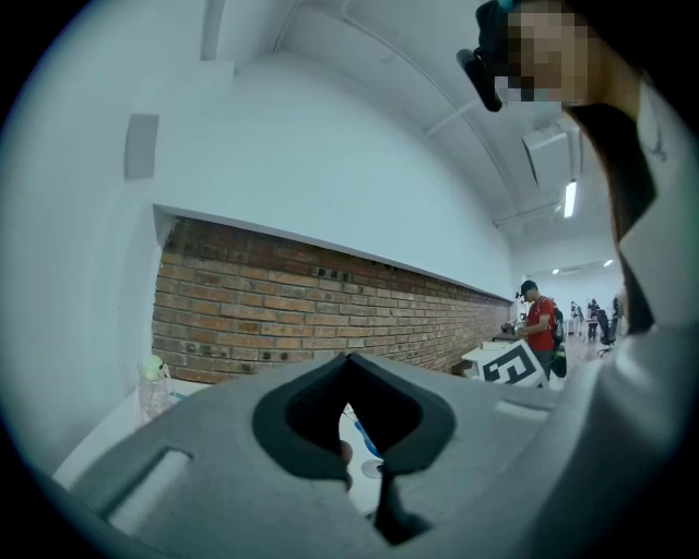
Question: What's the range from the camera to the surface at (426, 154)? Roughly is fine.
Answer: 134cm.

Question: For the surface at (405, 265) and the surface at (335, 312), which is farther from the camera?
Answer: The surface at (405, 265).

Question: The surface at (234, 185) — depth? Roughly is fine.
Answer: 51cm.

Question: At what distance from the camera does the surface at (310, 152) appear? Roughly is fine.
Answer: 69cm.

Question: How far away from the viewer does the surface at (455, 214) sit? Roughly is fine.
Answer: 146cm.

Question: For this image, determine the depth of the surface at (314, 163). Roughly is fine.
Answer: 69cm.

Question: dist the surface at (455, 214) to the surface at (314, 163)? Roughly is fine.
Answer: 149cm.

